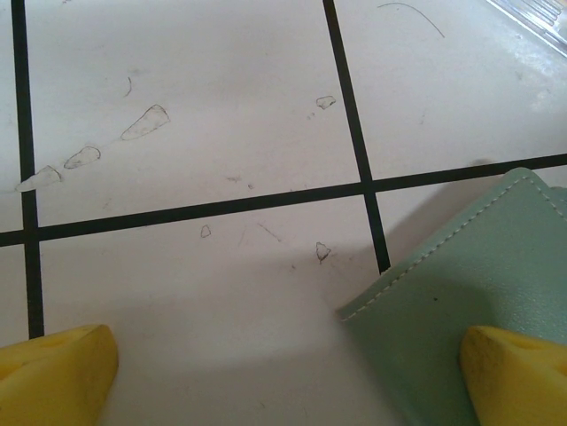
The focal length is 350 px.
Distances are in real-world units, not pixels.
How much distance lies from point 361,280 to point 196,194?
5.6 cm

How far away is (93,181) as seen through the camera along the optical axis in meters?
0.102

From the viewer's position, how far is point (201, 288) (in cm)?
10.0

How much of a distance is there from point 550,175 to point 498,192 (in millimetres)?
34

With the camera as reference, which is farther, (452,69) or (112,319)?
(452,69)

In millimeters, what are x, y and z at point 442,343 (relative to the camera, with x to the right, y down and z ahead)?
(43, 34, 94)

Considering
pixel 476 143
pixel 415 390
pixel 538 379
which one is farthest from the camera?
pixel 476 143

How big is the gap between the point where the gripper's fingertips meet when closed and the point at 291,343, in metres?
0.007

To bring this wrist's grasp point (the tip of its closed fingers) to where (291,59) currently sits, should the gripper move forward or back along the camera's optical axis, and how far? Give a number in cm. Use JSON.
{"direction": "forward", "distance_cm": 2.2}

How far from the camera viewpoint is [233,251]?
0.338 ft

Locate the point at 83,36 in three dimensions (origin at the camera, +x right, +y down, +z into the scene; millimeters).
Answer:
(-62, -56, 109)

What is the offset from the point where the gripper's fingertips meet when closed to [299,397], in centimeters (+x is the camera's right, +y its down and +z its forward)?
(0.4, 1.7, 0.4)

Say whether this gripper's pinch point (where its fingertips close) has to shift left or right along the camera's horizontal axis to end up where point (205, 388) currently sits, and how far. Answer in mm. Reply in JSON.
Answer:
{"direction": "left", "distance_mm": 22}

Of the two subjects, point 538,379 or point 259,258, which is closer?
point 538,379

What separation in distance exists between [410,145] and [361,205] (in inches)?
1.07

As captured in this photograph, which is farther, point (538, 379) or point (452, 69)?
point (452, 69)

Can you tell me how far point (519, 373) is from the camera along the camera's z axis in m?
0.073

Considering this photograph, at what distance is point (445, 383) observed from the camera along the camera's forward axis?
93mm

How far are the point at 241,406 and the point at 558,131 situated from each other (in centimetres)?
13.9

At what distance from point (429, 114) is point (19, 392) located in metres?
0.129

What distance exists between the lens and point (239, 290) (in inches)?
3.98

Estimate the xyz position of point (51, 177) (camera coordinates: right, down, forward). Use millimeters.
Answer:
(-67, -11, 101)

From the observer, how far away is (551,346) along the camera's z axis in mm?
78

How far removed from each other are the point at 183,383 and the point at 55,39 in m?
0.111

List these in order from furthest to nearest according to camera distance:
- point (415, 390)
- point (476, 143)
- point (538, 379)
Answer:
point (476, 143) > point (415, 390) > point (538, 379)

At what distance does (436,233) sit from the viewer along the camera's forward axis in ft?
0.326

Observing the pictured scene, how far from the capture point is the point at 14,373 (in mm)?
67
